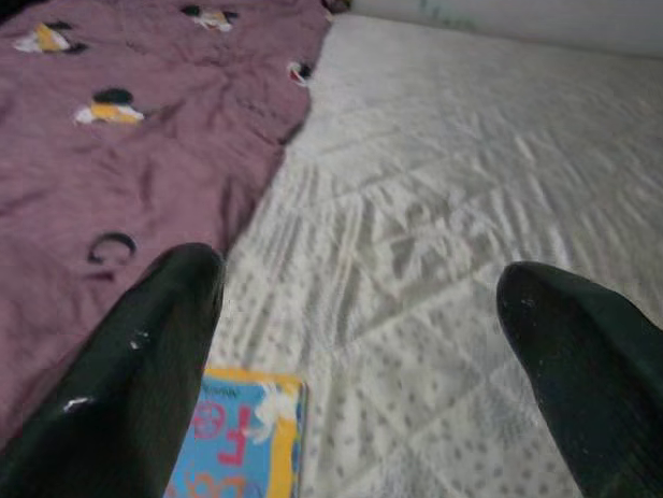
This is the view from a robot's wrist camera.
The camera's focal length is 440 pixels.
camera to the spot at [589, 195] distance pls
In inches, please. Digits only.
25.0

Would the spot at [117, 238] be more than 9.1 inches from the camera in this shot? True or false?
True

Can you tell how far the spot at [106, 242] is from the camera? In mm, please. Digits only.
426

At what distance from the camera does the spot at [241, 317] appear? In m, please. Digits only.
0.410

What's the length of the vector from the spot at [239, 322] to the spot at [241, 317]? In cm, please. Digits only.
0.6

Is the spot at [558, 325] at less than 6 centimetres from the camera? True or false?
False

